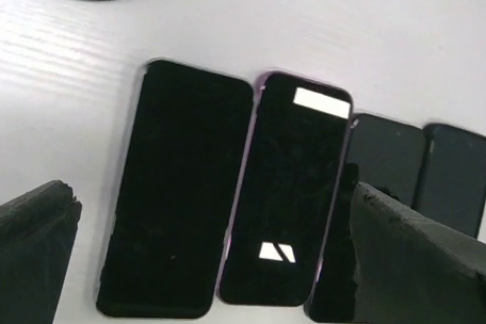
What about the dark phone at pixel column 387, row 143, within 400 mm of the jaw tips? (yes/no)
Yes.
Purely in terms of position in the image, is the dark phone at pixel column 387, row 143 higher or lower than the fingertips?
Higher.
